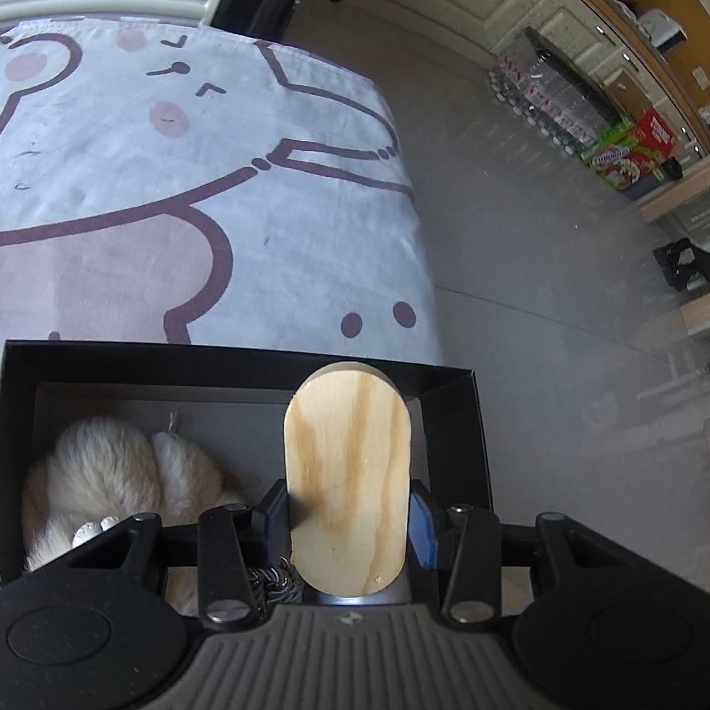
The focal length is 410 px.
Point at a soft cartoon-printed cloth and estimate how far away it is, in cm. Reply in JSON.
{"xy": [106, 180], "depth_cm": 20.0}
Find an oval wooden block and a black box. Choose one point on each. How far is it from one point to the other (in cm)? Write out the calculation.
Oval wooden block: at (346, 425), depth: about 13.1 cm
Black box: at (229, 396), depth: about 18.7 cm
Difference in the image plane: about 5.6 cm
Depth difference = 18.7 - 13.1 = 5.6 cm
Total distance = sqrt(difference in the image plane^2 + depth difference^2) = sqrt(5.6^2 + 5.6^2) = 7.9 cm
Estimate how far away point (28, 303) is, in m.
0.17
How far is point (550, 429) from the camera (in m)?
0.59
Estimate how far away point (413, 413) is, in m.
0.23
